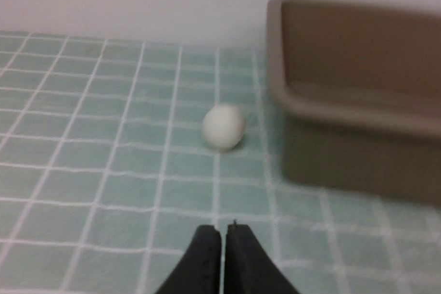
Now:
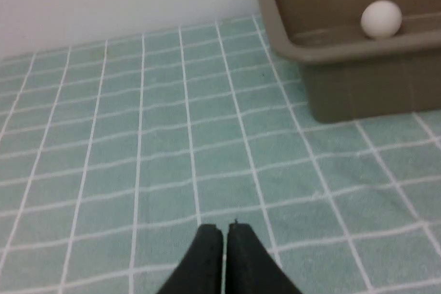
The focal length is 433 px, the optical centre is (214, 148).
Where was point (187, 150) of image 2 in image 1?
[157, 176]
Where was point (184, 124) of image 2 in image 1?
[161, 148]
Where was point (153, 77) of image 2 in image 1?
[143, 89]
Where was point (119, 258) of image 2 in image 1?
[53, 275]
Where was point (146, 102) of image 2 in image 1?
[130, 114]
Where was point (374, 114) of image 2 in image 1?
[344, 189]
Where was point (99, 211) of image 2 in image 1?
[49, 217]
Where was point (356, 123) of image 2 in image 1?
[324, 193]
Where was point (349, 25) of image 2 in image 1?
[341, 88]
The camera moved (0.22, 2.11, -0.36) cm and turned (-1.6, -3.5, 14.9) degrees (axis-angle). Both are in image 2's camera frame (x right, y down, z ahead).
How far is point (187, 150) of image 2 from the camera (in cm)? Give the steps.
Same point in image 1: (157, 176)
Lens distortion: small
Corrected for the turn = (157, 176) rotated by (1.6, 3.5, -14.9) degrees = (191, 174)
Parallax in y = 174 - 150 = 24 px
Pixels from centre = 174 - 148 = 26 px
Depth = (focal length * move down - pixels from centre * move ahead) / parallax = (433 * 2.11 - 26 * (-0.36)) / 24 = (913.63 - (-9.36)) / 24 = 922.99 / 24 = 38.5 cm
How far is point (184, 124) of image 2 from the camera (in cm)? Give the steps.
Same point in image 1: (161, 148)
Lens distortion: small
Corrected for the turn = (161, 148) rotated by (1.6, 3.5, -14.9) degrees = (188, 146)
Parallax in y = 146 - 124 = 22 px
Pixels from centre = 146 - 148 = -2 px
Depth = (focal length * move down - pixels from centre * move ahead) / parallax = (433 * 2.11 - (-2) * (-0.36)) / 22 = (913.63 - 0.72) / 22 = 912.91 / 22 = 41.5 cm
